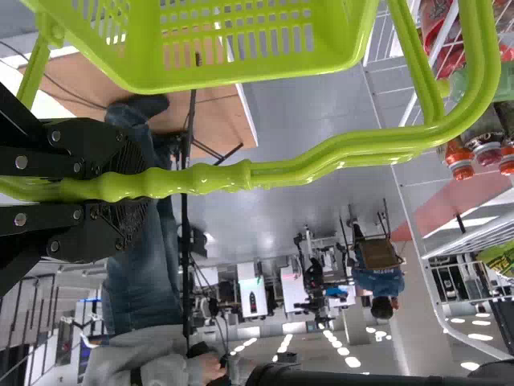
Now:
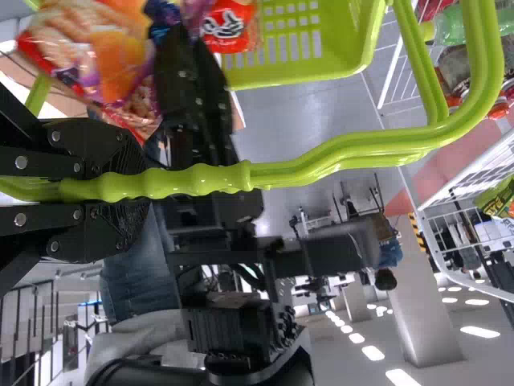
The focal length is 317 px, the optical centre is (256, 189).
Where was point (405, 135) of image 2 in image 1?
moved
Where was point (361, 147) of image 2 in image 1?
moved
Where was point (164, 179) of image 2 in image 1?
moved
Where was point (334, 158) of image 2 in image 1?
moved
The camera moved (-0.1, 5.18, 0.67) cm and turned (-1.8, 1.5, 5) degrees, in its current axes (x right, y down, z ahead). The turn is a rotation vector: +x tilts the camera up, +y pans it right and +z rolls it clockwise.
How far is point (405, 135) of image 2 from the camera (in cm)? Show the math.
Same point in image 1: it moved, so can't triangulate
Depth by eye ≈ 15.6 cm
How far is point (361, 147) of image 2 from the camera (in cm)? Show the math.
Same point in image 1: it moved, so can't triangulate
Depth by eye ≈ 15.8 cm
